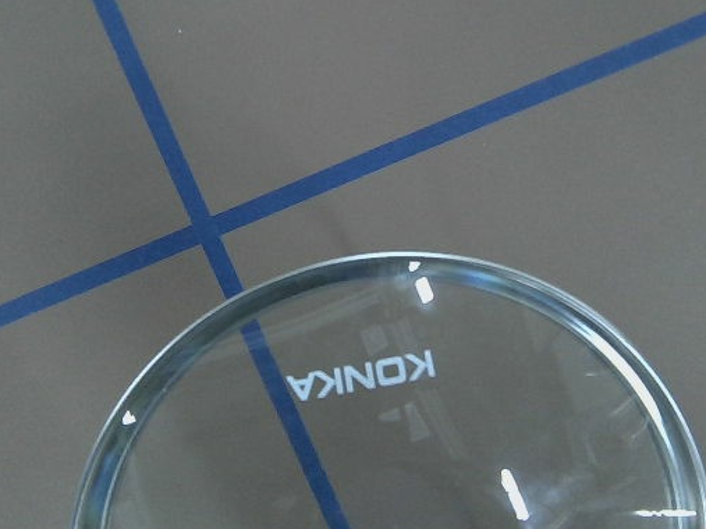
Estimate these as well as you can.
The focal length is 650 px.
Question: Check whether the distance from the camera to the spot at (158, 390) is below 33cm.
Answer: Yes.

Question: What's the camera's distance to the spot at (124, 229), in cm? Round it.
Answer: 31

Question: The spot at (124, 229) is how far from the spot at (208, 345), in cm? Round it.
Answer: 14

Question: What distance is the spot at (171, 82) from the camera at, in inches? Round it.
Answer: 12

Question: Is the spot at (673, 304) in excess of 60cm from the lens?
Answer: No.

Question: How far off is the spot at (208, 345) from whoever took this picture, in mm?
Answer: 203

